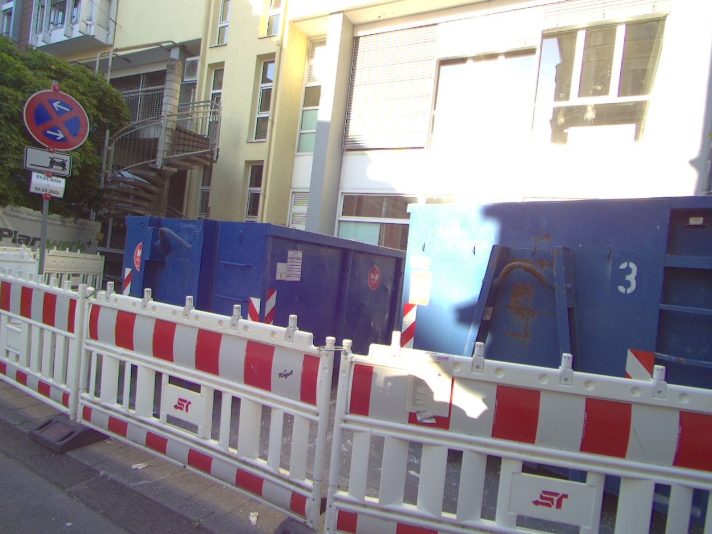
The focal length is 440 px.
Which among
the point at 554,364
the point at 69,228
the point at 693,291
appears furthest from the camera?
the point at 69,228

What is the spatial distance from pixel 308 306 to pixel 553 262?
2.37 m

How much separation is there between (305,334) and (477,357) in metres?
1.83

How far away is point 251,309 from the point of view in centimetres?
395

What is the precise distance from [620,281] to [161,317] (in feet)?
14.3

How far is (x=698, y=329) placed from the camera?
284 centimetres

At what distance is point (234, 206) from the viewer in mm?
12292

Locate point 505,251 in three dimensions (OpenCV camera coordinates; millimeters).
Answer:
(1148, -116, 3419)

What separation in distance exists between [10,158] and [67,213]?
7.77 feet

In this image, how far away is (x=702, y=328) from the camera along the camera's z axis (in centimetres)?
283

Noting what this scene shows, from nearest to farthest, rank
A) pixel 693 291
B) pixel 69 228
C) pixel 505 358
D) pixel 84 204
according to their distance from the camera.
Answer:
pixel 693 291
pixel 505 358
pixel 69 228
pixel 84 204

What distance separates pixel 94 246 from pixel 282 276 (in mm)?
9789

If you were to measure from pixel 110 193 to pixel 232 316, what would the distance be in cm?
872

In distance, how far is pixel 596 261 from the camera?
311 centimetres

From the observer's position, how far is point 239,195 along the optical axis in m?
12.3

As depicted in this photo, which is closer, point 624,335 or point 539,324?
point 624,335

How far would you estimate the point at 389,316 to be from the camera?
19.6 feet

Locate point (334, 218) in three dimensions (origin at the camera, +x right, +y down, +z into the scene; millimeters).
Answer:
(-572, -1256, 11821)

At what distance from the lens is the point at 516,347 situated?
134 inches

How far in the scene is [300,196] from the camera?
41.1 ft

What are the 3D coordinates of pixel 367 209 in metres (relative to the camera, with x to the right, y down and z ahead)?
(0.35, -1.68, 13.50)

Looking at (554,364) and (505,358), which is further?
(505,358)

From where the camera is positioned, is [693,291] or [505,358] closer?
[693,291]
